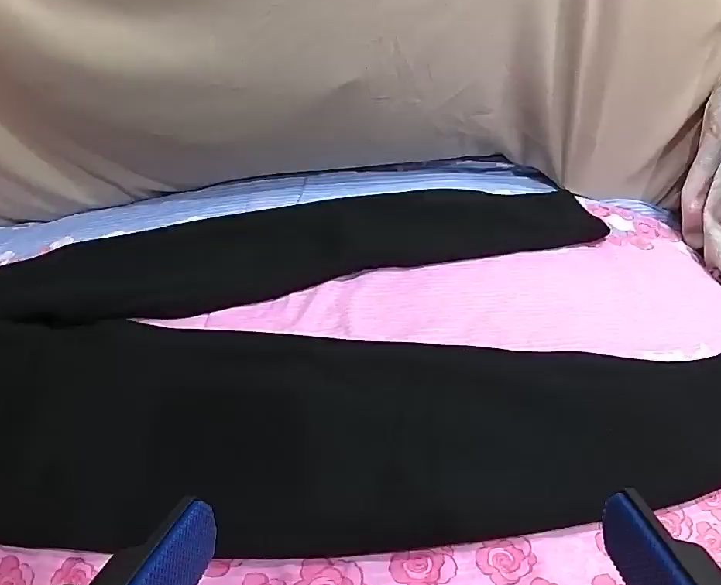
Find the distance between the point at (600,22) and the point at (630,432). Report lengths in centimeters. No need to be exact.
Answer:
Taking depth into account, the point at (600,22) and the point at (630,432) are 50 centimeters apart.
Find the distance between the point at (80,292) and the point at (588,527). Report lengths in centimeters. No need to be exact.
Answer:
Taking depth into account, the point at (80,292) and the point at (588,527) are 48 centimeters apart.
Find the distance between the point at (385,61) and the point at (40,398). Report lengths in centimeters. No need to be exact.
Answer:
Taking depth into account, the point at (385,61) and the point at (40,398) are 50 centimeters apart.
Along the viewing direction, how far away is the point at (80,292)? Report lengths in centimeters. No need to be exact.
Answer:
The point at (80,292) has a depth from the camera of 42 centimeters.
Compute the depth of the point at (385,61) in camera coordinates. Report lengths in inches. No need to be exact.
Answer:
Along the camera's viewing axis, the point at (385,61) is 21 inches out.
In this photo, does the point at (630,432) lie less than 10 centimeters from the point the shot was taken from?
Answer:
no
